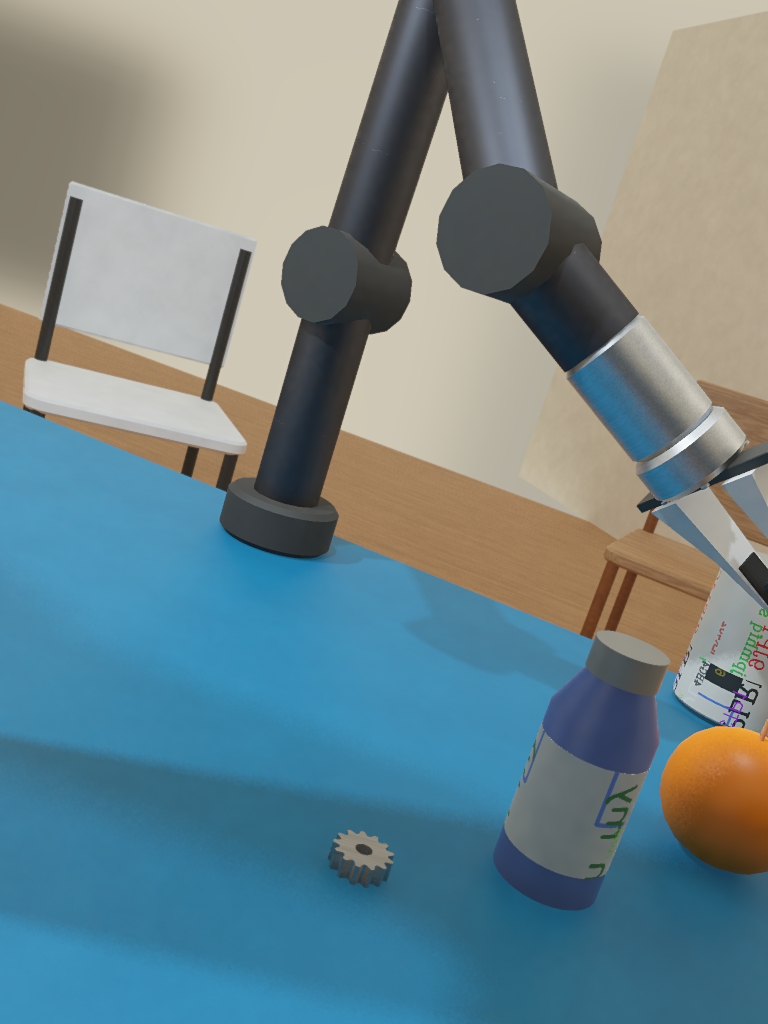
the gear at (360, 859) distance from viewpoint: 364 millimeters.
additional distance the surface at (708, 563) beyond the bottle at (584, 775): 1897 millimeters.
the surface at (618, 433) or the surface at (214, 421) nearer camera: The surface at (618, 433).
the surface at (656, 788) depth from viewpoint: 524 millimeters.
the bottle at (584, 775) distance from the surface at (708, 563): 2014 millimeters.
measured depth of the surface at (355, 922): 341 millimeters.
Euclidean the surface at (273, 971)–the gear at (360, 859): 65 millimeters.
